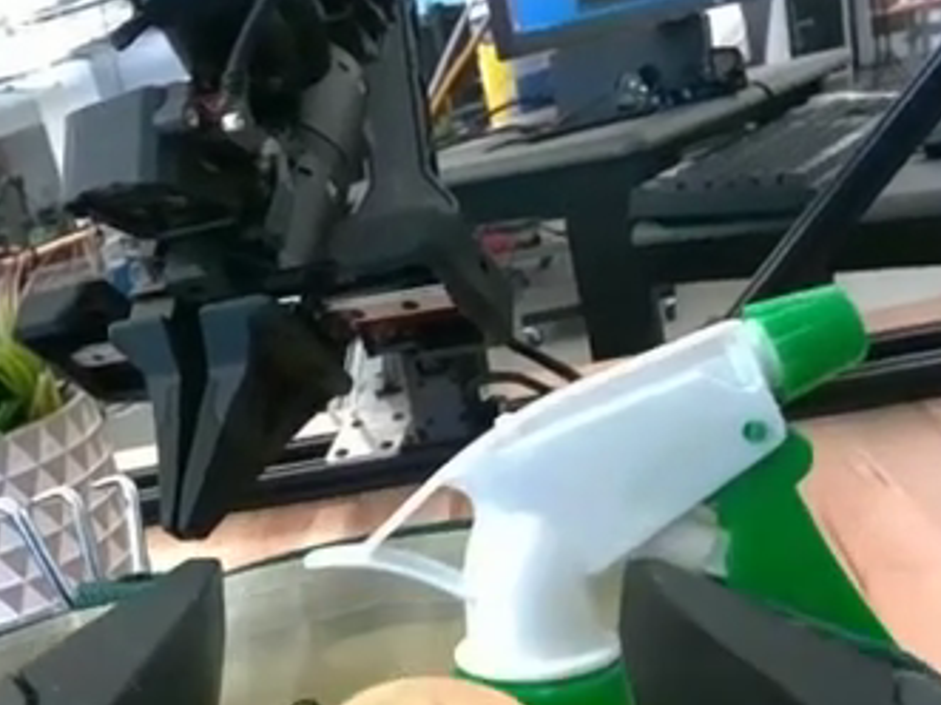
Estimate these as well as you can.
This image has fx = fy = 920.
How much reach is still needed along the approach axis to get level with the spray bottle? Report lengths in cm.
Answer:
Approximately 4.3 cm.
Shift the hand to face the spray bottle: how much over and up or down? Report lengths in cm.
Answer:
Right 4.0 cm, up 0.0 cm.
